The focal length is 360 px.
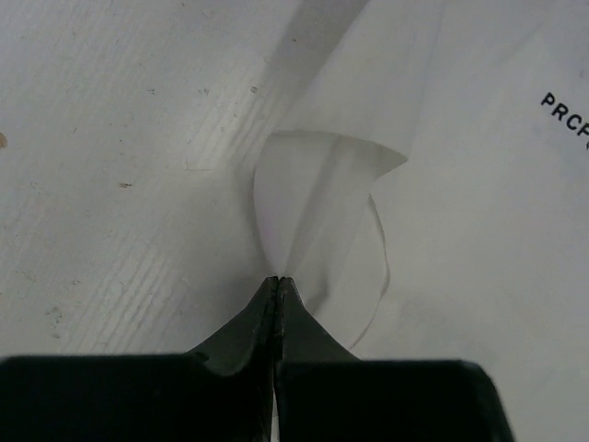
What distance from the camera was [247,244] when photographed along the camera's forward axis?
6.05 inches

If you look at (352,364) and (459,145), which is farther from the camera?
(459,145)

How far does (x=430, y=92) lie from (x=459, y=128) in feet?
0.072

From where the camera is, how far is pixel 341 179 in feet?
0.519

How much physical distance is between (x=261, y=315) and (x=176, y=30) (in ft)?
0.381

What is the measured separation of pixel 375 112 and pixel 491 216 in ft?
0.251

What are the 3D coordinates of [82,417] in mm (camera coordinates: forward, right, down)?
(30, -18, 16)

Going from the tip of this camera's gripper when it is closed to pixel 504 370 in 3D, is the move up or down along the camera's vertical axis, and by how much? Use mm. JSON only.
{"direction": "down", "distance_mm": 51}

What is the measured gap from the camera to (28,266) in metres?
0.139

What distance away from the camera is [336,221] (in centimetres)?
15.9

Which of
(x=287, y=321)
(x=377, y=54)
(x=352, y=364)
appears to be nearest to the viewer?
(x=352, y=364)

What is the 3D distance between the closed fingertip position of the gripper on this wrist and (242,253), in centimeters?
2.1

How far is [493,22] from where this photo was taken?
164 millimetres

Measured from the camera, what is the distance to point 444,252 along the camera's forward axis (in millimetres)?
170

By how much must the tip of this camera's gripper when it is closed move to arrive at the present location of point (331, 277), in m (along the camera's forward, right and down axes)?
(0.013, 0.022, 0.000)

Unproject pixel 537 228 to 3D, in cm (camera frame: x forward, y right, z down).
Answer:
(17.9, 11.9, 0.2)

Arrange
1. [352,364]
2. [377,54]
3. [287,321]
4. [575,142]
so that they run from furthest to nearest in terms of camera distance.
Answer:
1. [575,142]
2. [377,54]
3. [287,321]
4. [352,364]

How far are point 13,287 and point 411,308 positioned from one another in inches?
6.65

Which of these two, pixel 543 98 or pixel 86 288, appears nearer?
pixel 86 288

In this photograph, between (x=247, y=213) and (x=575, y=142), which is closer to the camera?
(x=247, y=213)

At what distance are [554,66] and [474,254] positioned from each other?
0.099m

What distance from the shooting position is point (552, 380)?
19.0cm

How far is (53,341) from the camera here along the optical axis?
0.143 m

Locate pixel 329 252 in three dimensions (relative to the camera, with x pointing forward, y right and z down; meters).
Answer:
(0.160, 0.013, 0.013)

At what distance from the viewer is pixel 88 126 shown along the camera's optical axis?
0.453ft

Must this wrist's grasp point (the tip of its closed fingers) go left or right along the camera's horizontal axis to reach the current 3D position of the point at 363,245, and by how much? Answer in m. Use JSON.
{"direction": "right", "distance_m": 0.036}

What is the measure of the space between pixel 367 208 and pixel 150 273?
9.7 cm
